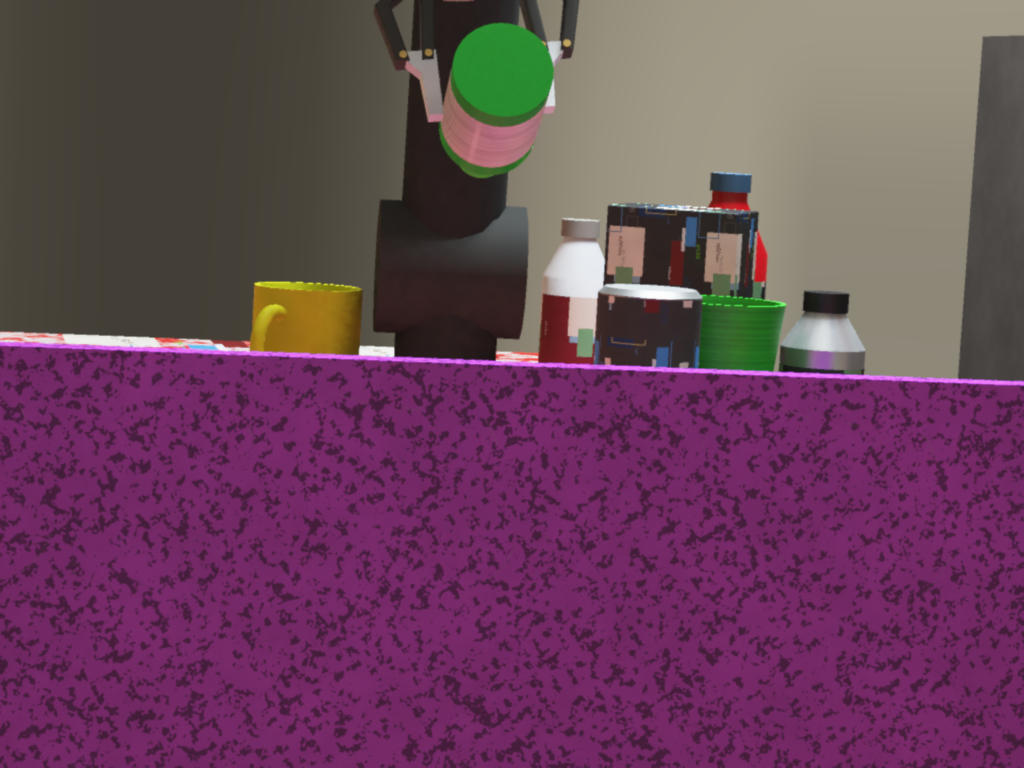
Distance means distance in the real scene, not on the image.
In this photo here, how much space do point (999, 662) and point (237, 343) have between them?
1.27 meters

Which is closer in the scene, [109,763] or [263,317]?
[109,763]

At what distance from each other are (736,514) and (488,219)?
0.61 m

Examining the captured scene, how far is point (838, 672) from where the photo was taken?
4.842 feet

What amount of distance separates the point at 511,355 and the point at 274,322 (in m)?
0.65

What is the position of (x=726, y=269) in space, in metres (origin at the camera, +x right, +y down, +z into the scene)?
(0.148, -0.079, 2.007)

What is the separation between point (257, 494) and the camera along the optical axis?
1.41 m

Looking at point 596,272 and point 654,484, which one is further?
point 596,272

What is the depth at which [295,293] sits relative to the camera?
2.05 m

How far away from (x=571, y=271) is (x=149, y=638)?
895 millimetres

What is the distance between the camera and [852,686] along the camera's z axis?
1.48 meters

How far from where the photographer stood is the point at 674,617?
1.46 metres

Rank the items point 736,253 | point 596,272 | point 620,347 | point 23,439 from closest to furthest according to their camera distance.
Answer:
point 23,439
point 620,347
point 736,253
point 596,272

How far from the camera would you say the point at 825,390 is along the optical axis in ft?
4.79

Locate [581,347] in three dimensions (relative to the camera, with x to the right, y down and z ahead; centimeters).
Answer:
(5.4, -2.8, 225.0)

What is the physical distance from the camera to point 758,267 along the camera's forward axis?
2111 mm

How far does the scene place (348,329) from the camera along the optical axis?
6.781ft
